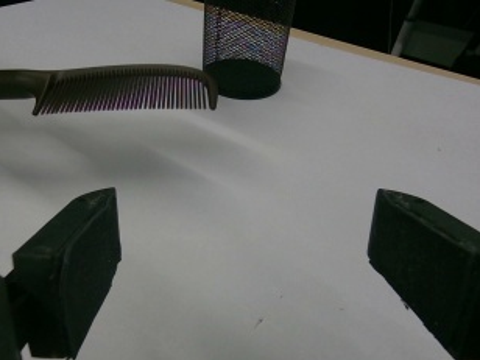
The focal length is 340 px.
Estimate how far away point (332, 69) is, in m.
0.391
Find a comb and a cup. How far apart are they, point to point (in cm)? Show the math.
Comb: at (122, 88), depth: about 21.2 cm
Cup: at (245, 24), depth: about 27.9 cm
Difference across the image: about 11.1 cm
Depth difference = 27.9 - 21.2 = 6.7 cm
Distance = sqrt(difference across the image^2 + depth difference^2) = sqrt(11.1^2 + 6.7^2) = 13.0 cm
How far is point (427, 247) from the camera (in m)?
0.073
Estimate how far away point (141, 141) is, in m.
0.270
